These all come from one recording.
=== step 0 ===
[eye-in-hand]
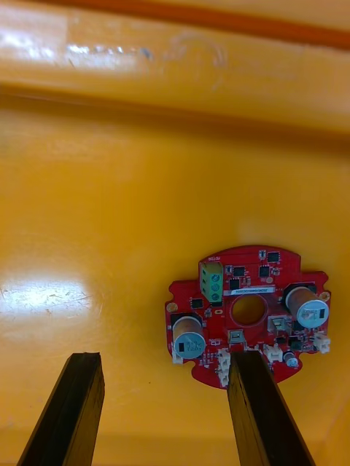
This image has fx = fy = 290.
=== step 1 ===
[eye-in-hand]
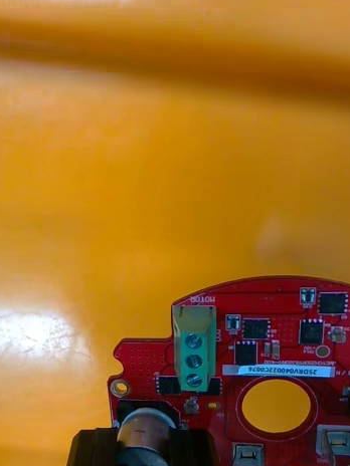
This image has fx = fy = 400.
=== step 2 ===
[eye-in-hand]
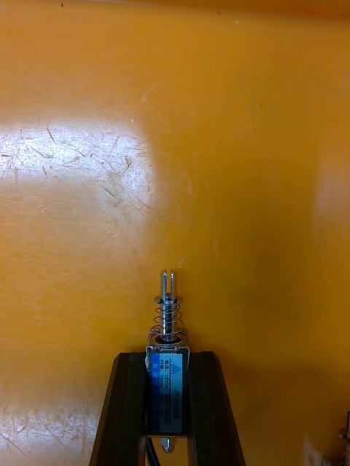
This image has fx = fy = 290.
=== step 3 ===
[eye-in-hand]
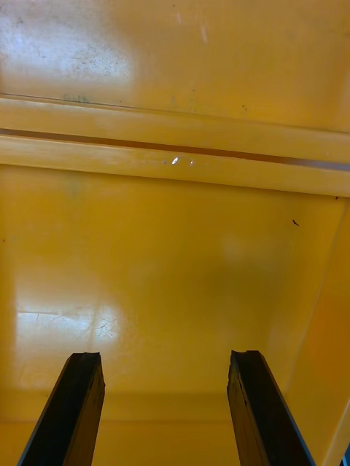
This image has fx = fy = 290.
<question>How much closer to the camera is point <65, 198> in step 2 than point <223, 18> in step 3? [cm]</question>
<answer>8.8cm</answer>
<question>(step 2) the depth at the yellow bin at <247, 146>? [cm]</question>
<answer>10.3cm</answer>
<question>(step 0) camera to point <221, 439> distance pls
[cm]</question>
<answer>21.9cm</answer>
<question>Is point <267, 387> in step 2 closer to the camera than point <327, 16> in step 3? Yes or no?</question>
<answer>Yes</answer>
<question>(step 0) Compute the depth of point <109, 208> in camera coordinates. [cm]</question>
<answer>13.9cm</answer>
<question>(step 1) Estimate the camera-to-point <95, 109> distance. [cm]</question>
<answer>16.0cm</answer>
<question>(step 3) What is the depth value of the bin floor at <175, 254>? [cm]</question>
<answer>24.4cm</answer>
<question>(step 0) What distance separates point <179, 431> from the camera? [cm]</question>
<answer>21.3cm</answer>
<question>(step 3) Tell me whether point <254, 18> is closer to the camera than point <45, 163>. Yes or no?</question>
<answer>No</answer>
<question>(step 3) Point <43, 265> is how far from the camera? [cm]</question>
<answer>23.8cm</answer>
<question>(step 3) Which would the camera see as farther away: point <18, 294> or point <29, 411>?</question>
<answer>Point <29, 411></answer>
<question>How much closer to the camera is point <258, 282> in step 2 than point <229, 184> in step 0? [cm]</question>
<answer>3.2cm</answer>
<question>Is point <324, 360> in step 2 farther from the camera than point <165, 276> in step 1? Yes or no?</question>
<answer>No</answer>
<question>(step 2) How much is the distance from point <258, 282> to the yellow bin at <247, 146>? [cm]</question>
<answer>5.0cm</answer>
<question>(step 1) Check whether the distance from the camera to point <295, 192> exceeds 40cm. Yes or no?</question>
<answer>No</answer>
